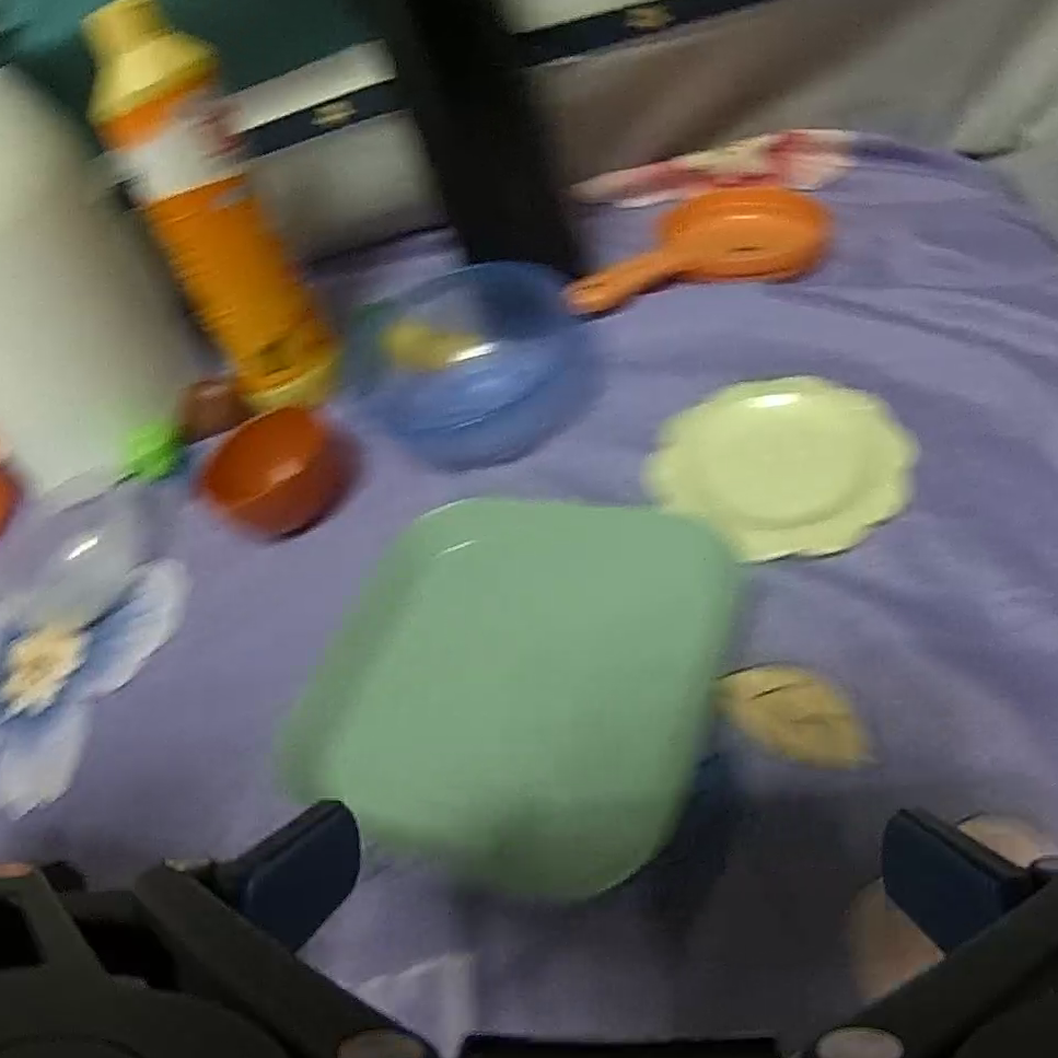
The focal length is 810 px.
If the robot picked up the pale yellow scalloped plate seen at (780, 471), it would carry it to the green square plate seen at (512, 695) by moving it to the left in the frame.
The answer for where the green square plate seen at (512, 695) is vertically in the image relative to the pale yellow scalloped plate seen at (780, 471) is down.
